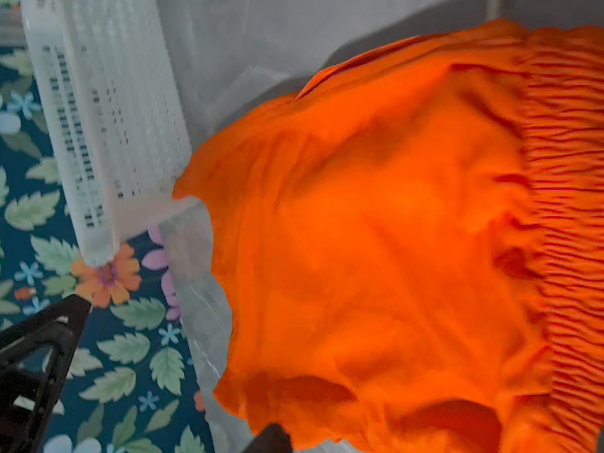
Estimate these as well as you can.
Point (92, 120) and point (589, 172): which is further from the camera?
Point (92, 120).
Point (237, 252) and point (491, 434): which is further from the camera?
Point (237, 252).
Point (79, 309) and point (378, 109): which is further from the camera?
Point (79, 309).
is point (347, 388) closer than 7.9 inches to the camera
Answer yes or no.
No.
